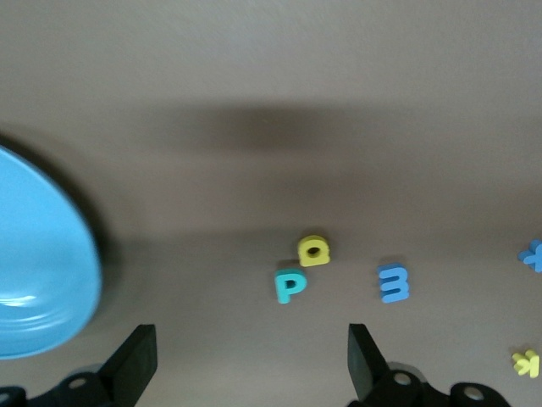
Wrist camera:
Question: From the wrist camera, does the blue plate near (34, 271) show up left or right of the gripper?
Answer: Left.

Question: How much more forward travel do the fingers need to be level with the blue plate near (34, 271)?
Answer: 99 mm.

